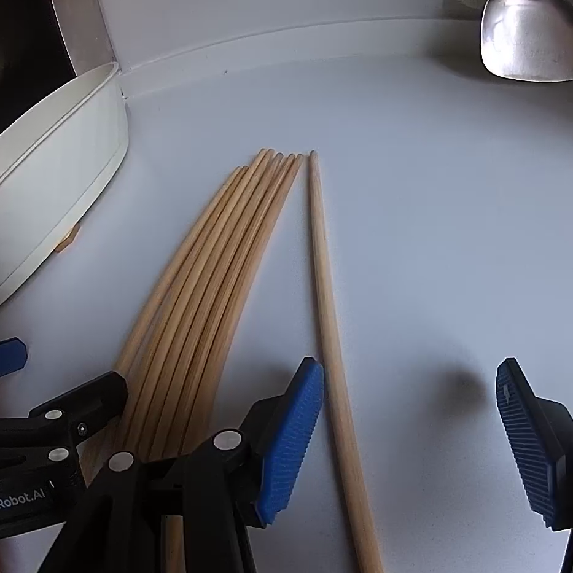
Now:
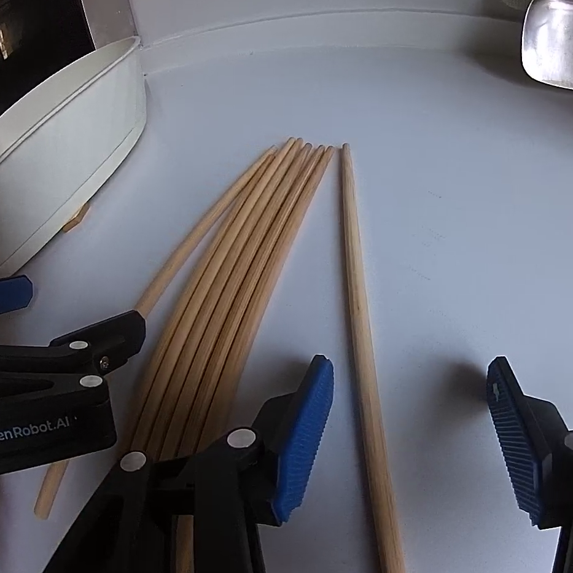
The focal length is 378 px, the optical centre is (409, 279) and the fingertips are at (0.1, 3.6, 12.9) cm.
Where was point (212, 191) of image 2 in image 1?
[192, 206]
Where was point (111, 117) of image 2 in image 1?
[95, 141]
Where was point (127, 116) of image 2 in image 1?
[110, 139]
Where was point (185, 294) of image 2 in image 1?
[169, 304]
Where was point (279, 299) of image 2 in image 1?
[253, 302]
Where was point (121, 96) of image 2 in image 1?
[103, 121]
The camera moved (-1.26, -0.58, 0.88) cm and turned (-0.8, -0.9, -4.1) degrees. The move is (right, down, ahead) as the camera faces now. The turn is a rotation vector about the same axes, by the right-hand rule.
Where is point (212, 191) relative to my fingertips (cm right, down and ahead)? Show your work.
In image 1: (192, 206)
Lens distortion: too large to triangulate
Estimated depth ~ 19.2 cm
Right of the camera ~ -11.3 cm
Down from the camera ~ -5.1 cm
Offset = (right, down, depth) - fingertips = (-11.3, -5.1, 19.2) - (0.1, 3.6, 12.9) = (-11.4, -8.7, 6.3) cm
Would the fingertips close on that exact spot? no
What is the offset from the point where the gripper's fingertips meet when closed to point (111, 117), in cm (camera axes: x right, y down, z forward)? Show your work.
In image 1: (95, 141)
Lens distortion: too large to triangulate
Estimated depth ~ 17.7 cm
Right of the camera ~ -20.1 cm
Down from the camera ~ -10.9 cm
Offset = (right, down, depth) - fingertips = (-20.1, -10.9, 17.7) - (0.1, 3.6, 12.9) = (-20.2, -14.5, 4.8) cm
Would the fingertips close on that exact spot? no
